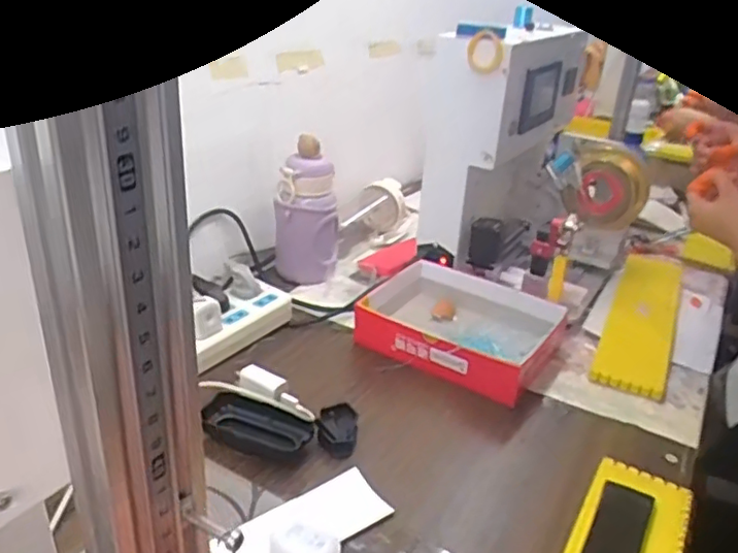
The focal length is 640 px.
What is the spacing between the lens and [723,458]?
0.856m

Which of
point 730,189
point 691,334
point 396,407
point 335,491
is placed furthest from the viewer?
point 691,334

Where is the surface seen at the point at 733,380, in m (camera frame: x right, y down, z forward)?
(0.459, 0.131, 0.806)

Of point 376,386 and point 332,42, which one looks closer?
point 376,386

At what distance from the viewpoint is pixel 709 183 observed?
850mm

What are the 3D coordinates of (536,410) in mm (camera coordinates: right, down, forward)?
(182, 145, 694)

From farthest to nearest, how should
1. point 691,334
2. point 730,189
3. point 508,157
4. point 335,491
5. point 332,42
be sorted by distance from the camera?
1. point 332,42
2. point 508,157
3. point 691,334
4. point 730,189
5. point 335,491

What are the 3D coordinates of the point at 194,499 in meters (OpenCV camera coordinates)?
(-0.065, 0.083, 0.237)

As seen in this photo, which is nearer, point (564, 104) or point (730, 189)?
point (730, 189)

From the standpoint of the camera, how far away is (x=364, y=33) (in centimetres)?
138.8

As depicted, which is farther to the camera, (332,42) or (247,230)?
(332,42)

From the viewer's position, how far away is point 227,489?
56.4 cm

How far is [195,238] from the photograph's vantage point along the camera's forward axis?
2.742 ft

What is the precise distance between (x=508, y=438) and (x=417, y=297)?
10.69 inches

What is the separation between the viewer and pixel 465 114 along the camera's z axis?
809mm

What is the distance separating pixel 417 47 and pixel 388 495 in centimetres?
88.2

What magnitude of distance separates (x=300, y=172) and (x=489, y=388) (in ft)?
1.239

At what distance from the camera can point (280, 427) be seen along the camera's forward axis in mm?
623

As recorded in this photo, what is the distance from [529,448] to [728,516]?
0.204 m

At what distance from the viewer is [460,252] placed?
90.0 cm

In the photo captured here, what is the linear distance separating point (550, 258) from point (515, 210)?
0.755 ft

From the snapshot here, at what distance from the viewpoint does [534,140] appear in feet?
3.260

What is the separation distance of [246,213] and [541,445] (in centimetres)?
49.9
